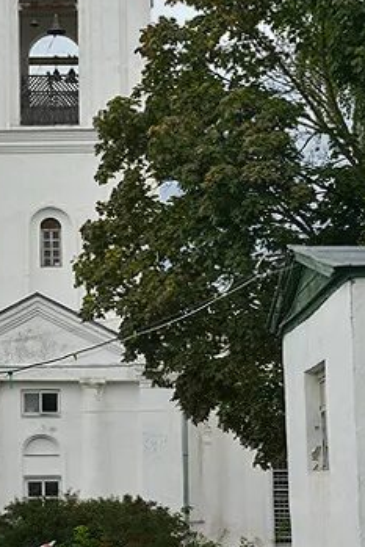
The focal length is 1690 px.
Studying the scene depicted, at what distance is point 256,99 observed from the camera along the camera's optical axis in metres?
25.0

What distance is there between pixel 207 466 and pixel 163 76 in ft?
62.7

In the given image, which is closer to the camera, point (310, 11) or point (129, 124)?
point (310, 11)

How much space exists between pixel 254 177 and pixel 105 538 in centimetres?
614

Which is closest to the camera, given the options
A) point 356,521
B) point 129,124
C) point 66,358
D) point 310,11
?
point 356,521

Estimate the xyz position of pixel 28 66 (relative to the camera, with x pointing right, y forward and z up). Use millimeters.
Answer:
(-4261, 46531, 5739)

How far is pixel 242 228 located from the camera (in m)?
24.1

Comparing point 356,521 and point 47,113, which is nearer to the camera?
point 356,521

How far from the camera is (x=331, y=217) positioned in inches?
970

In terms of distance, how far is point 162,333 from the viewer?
26.2m

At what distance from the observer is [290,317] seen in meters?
17.7

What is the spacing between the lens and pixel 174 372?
27574mm

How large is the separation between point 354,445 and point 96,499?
85.7 ft

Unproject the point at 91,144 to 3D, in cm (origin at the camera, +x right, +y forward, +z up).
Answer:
(-246, 4554, 348)

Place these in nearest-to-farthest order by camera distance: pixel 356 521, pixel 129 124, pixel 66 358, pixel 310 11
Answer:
pixel 356 521 < pixel 310 11 < pixel 129 124 < pixel 66 358

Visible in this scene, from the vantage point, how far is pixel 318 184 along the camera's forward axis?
24426 mm

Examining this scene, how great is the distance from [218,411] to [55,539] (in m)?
7.72

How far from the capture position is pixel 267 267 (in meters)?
24.0

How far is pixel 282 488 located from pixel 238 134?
20.9 metres

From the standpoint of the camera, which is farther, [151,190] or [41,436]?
[41,436]

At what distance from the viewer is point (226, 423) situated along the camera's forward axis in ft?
89.2

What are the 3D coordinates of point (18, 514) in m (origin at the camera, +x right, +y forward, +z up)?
(-3.40, 35.12, -4.98)

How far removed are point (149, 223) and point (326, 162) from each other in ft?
11.3
